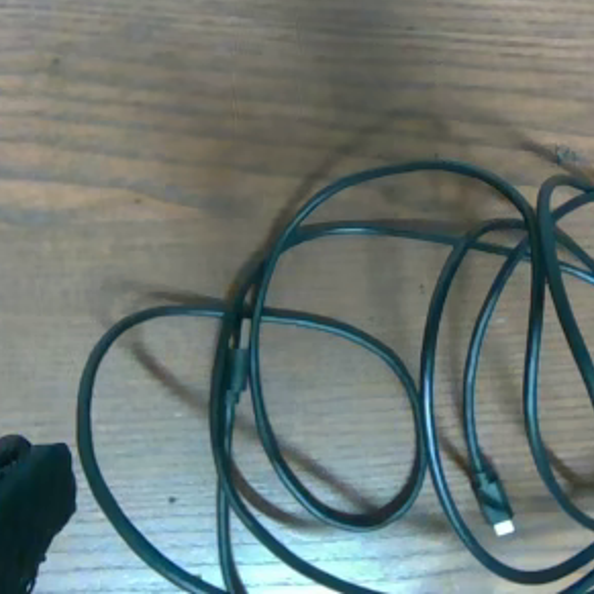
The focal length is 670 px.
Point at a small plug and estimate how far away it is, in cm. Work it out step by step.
Pixel: (490, 492)
Edges: (482, 470), (504, 536)
Apparent size = √((504 − 482)² + (536 − 470)²) = 70 px
True size ≈ 2.9 cm
Distance from the camera = focal length × true size ÷ apparent size = 670 × 2.9 ÷ 70 = 27.8 cm
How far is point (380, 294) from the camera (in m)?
0.295
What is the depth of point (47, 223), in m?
0.280
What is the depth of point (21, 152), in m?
0.285
